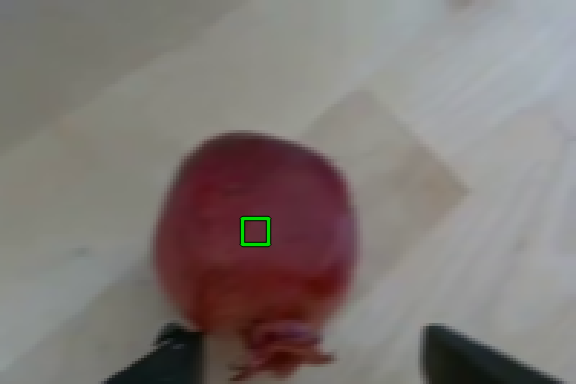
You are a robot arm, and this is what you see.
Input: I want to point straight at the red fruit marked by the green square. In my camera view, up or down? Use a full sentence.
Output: To point straight at the red fruit marked by the green square, the robot's hand shifts in its camera picture up.
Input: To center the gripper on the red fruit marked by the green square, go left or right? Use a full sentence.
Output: Compared with the jaws, the red fruit marked by the green square is off to the left.
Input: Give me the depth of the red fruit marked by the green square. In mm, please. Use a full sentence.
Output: The z-distance from the camera to the red fruit marked by the green square is 95 mm.
